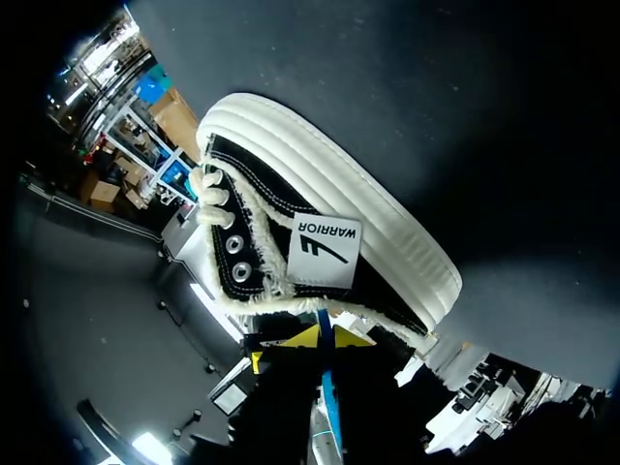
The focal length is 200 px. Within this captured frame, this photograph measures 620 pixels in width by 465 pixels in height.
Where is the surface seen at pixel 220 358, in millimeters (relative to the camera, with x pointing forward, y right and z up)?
(2477, -1558, -1717)

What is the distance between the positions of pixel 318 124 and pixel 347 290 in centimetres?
9.2

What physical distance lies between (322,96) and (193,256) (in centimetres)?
328.6

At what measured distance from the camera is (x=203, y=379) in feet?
7.075

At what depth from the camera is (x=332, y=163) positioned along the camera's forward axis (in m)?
0.101

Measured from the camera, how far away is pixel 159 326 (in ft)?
6.811

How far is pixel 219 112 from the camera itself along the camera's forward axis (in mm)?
110

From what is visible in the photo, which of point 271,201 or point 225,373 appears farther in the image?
point 225,373

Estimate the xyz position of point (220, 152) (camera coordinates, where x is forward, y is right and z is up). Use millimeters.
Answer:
(114, -69, 63)

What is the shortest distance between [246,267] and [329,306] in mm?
51

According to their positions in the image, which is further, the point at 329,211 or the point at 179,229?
the point at 179,229

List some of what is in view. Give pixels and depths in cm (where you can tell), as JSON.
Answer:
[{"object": "shoe", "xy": [329, 243], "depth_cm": 10.1}, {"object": "insole", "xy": [329, 401]}]

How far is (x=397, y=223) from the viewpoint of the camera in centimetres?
10.1

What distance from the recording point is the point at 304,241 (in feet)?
0.336

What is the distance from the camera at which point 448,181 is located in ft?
0.212

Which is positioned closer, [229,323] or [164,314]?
[229,323]

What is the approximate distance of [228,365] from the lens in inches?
97.60

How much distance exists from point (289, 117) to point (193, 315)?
332.3cm
